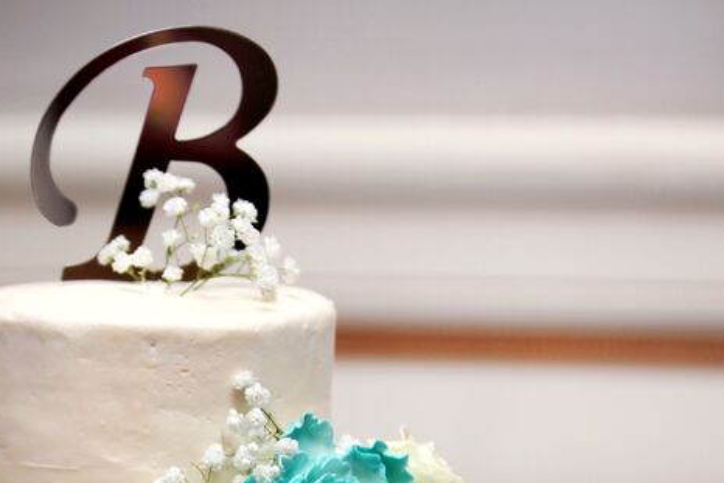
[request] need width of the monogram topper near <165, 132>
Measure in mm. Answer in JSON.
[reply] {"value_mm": 124}
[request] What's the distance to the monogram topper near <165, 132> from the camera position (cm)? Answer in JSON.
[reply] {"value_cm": 129.1}
